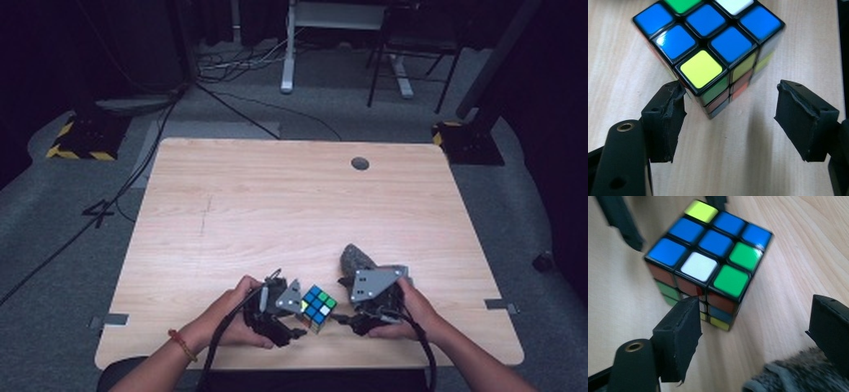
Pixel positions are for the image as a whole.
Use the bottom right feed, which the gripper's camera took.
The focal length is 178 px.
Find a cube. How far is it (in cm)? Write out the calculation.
Location: (706, 257)
Opposite edges: (658, 240), (750, 282)
Span in the image = √((750 − 658)² + (282 − 240)²) = 101 px
Real span ≈ 5.4 cm
Depth = focal length × real span ÷ span in the image = 178 × 5.4 ÷ 101 = 9.5 cm
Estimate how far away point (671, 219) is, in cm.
17.7
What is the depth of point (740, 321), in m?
0.14
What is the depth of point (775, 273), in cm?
17.0
